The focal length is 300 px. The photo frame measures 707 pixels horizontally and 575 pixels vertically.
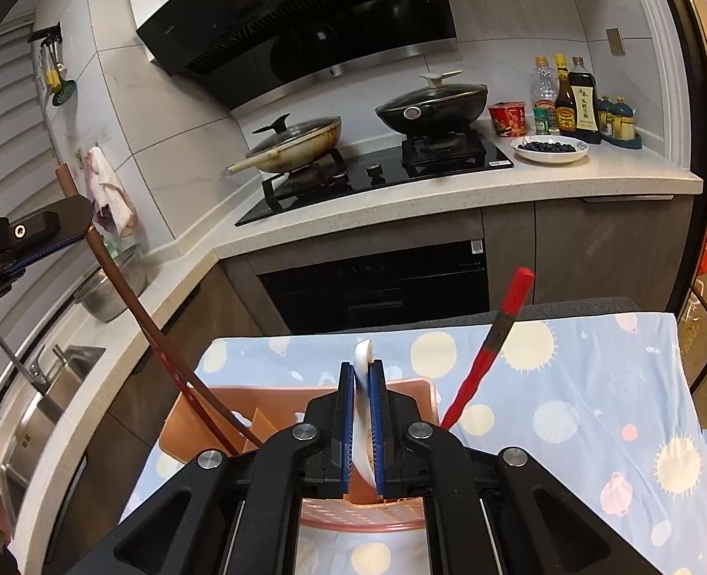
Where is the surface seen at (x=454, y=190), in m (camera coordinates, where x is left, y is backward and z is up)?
(-0.199, -0.561, 0.193)

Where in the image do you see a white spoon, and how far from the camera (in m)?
(363, 355), 0.119 m

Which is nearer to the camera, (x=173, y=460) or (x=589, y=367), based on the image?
(x=589, y=367)

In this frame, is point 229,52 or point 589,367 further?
point 229,52

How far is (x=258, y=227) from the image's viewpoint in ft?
2.48

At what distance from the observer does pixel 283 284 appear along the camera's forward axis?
0.82 metres

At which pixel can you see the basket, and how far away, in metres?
(193, 424), 0.198 metres

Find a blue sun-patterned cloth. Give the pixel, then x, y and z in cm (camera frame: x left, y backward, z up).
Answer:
(582, 384), at (-23.6, -23.7, -9.9)

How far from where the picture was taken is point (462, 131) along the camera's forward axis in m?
0.72

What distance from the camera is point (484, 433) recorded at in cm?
24.5

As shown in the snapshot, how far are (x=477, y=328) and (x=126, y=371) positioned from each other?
0.63 meters

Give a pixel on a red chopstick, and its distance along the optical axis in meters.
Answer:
[488,350], 0.128 meters

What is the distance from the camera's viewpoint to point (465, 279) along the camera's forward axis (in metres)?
0.69

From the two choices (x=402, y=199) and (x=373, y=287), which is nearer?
(x=402, y=199)

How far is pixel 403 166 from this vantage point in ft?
2.51

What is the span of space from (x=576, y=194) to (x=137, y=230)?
119.7cm

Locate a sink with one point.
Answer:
(41, 409)

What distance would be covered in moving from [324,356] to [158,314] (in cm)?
45.4

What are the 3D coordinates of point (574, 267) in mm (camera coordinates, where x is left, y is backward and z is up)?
(-527, -588, 53)

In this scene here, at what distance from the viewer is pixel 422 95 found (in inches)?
25.27

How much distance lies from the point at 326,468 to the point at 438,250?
0.64 m

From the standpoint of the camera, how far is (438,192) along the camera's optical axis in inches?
22.55
